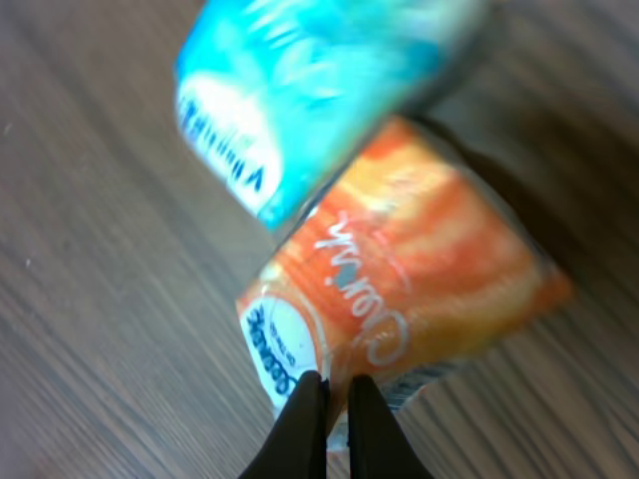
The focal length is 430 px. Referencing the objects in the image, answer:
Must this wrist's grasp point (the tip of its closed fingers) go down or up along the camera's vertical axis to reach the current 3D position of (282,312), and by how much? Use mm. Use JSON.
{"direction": "up", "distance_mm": 18}

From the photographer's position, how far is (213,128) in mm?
101

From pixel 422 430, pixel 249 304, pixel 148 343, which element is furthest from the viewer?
pixel 148 343

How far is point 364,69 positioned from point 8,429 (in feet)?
0.94

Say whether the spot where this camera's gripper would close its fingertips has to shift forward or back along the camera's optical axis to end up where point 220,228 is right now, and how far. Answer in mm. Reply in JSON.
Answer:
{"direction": "forward", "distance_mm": 62}

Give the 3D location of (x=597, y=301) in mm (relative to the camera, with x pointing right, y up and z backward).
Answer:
(75, -17, -110)

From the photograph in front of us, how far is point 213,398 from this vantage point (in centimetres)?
18.0

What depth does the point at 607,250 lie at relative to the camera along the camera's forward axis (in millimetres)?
106

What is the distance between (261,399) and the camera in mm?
169

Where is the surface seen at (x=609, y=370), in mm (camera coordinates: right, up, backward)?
(80, -36, -113)

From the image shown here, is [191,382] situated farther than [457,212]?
Yes

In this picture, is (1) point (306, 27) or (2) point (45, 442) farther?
(2) point (45, 442)

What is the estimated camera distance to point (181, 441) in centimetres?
19.5

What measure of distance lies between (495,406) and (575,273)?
4.9 cm

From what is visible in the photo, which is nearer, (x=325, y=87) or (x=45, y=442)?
(x=325, y=87)

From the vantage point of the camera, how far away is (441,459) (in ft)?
0.47

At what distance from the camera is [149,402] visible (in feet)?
0.65

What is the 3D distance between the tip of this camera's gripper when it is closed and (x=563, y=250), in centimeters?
6.9

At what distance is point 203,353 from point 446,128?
0.415 feet

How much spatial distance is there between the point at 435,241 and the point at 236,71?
0.06 metres

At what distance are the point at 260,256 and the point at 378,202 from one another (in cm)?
7.3

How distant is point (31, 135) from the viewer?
0.19 metres

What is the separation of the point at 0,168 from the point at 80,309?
7.1 centimetres

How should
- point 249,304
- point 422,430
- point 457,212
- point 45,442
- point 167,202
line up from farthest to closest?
point 45,442
point 167,202
point 422,430
point 249,304
point 457,212

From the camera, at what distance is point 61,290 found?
20.4 cm

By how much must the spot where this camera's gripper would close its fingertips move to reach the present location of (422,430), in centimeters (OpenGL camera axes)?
(2.8, -3.0, -4.8)

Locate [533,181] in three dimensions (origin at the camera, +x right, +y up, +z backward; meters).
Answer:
(0.057, 0.015, -0.110)
